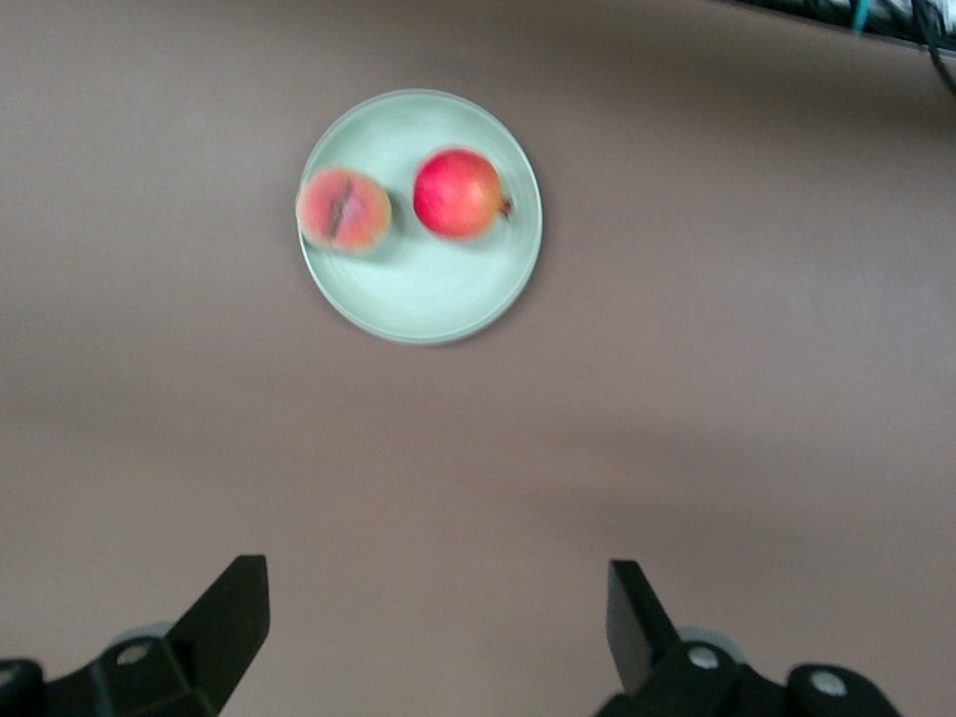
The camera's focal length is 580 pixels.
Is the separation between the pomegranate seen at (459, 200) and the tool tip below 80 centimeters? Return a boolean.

true

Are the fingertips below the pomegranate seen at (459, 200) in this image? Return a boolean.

true

